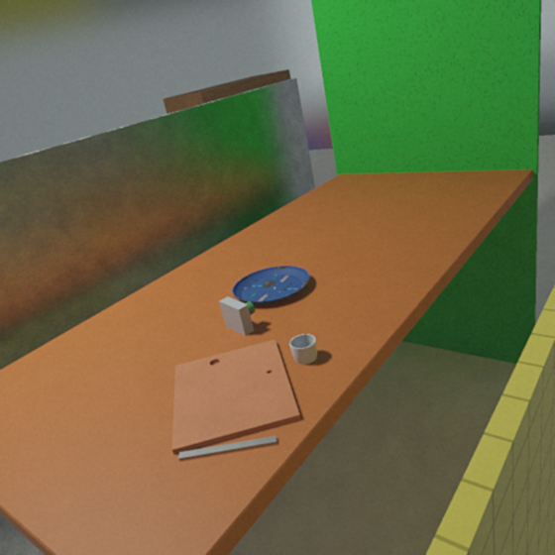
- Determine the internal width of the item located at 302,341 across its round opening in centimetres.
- About 3.8 cm
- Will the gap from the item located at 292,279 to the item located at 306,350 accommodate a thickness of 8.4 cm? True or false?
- True
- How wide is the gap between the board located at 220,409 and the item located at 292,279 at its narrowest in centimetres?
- About 13.0 cm
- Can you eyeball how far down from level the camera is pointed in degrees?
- About 24 degrees
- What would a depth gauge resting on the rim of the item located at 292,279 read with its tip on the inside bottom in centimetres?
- About 1.3 cm
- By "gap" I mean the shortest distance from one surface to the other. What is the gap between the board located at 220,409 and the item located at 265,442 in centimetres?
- About 0.5 cm
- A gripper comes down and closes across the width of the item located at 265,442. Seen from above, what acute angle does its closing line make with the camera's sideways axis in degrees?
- About 86 degrees
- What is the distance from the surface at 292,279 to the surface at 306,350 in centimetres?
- About 31.3 cm
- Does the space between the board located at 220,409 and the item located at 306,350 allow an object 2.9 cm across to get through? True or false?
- False
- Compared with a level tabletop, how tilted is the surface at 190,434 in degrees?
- About 0 degrees
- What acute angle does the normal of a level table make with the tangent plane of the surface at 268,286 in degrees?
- About 90 degrees
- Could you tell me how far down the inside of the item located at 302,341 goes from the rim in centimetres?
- About 2.6 cm
